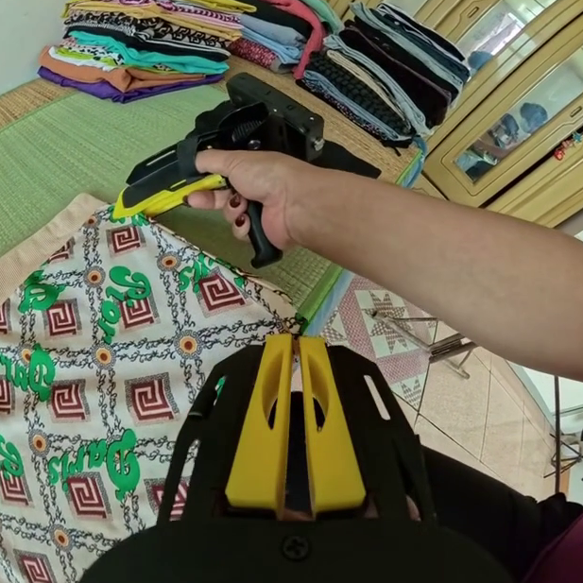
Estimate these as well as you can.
Taking point 398,564 as the reference, point 226,244 is farther away by 11.0 in.
The estimated depth of point 238,567 from the camera is 1.3 in.
The distance from the camera to point 303,270 is 13.2 in.
The distance from the camera to point 204,238 is 12.0 in.
